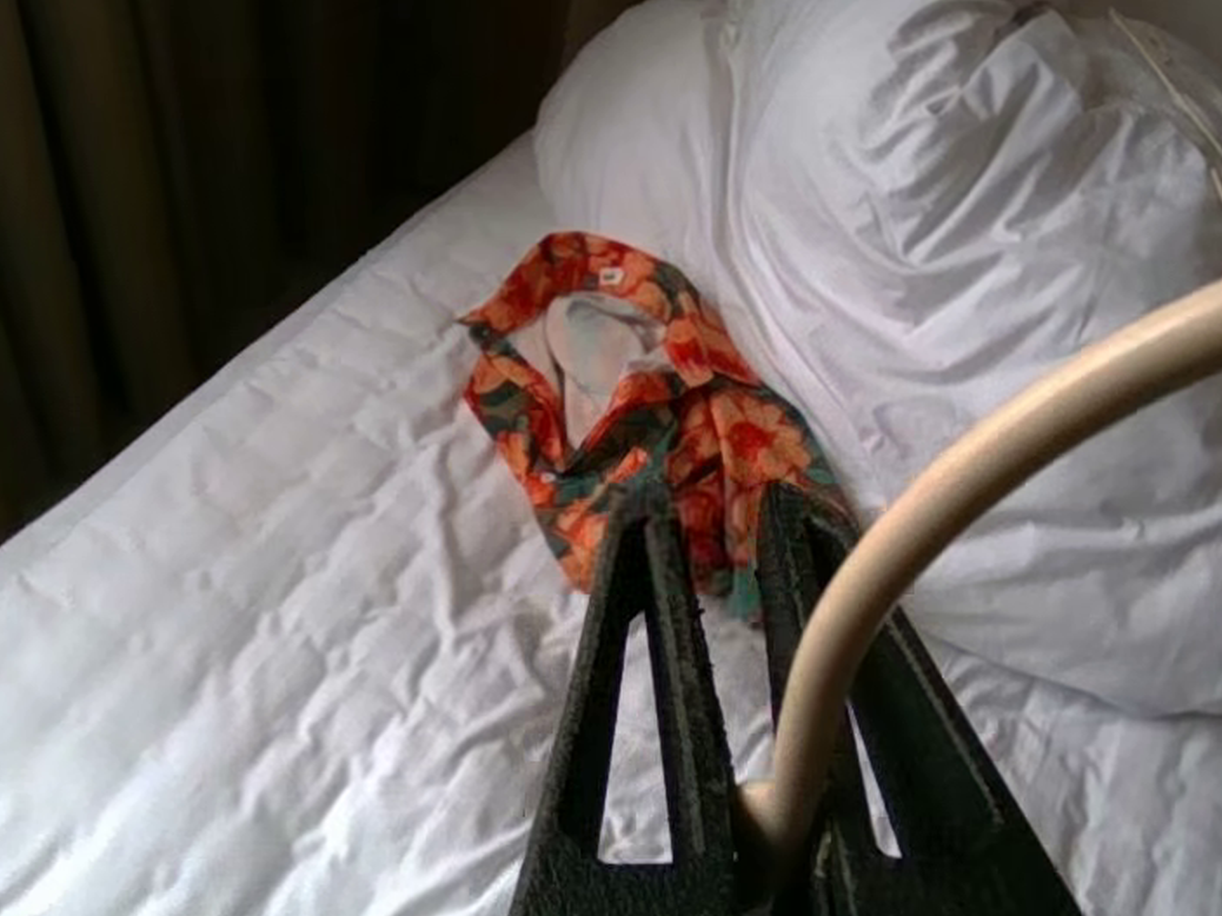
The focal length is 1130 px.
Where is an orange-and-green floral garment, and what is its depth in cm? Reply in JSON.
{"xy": [652, 397], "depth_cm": 89.9}
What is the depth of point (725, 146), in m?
1.041
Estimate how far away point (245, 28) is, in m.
1.634
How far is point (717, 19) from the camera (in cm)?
110.1
